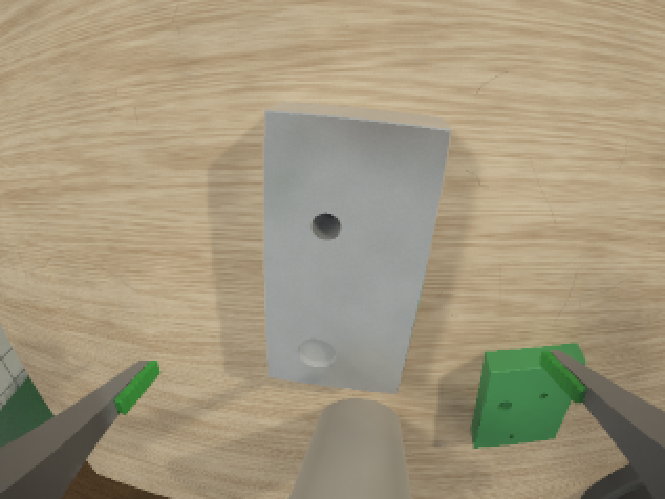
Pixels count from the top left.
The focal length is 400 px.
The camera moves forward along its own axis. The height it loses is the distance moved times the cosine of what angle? 30°
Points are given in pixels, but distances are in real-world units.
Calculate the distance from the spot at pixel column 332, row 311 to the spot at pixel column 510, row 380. 98 mm
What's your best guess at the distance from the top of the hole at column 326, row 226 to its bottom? 19 mm
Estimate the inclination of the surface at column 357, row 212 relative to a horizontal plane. 0°
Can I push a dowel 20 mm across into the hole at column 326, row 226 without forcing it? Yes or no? no
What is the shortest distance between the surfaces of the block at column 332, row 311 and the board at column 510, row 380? 44 mm
